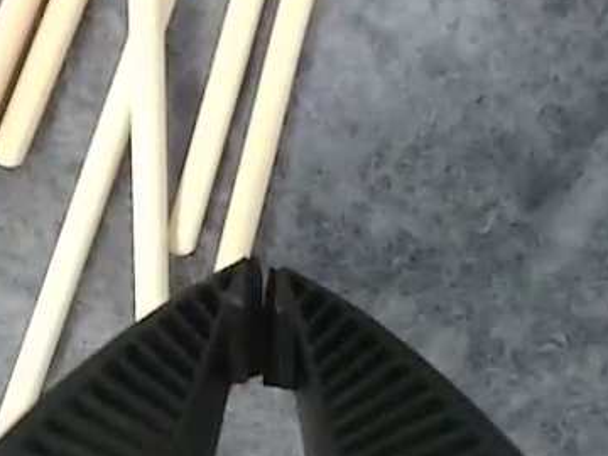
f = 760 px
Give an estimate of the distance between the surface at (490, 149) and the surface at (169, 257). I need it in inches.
The distance is about 2.5 inches.
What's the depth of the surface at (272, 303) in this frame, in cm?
About 12.2 centimeters.
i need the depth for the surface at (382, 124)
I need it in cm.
The surface at (382, 124) sits about 13.8 centimeters away.
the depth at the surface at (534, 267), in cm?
Roughly 14.3 centimeters from the viewpoint.
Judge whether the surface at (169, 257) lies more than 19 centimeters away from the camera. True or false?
false
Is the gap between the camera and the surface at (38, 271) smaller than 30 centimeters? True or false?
true
